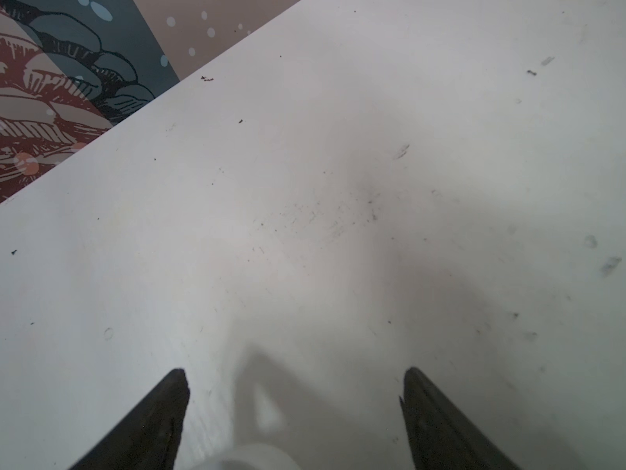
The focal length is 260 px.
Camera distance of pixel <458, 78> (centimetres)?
Maybe 17.2 cm.
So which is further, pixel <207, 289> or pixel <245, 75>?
Pixel <245, 75> is further.
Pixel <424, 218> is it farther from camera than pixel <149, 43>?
no
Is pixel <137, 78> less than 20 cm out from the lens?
no
